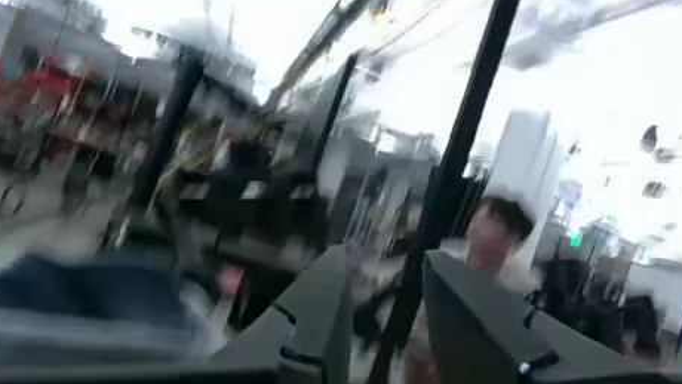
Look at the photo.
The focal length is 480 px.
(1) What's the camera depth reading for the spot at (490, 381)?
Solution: roughly 7.0 cm
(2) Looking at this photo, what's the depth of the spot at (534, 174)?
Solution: roughly 242.7 cm
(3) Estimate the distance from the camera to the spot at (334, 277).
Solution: roughly 8.8 cm
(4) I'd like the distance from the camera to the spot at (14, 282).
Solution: roughly 48.5 cm
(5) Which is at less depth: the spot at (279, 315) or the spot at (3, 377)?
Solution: the spot at (3, 377)
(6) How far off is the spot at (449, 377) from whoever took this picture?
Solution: roughly 8.6 cm
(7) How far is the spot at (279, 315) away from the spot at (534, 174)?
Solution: roughly 255.9 cm
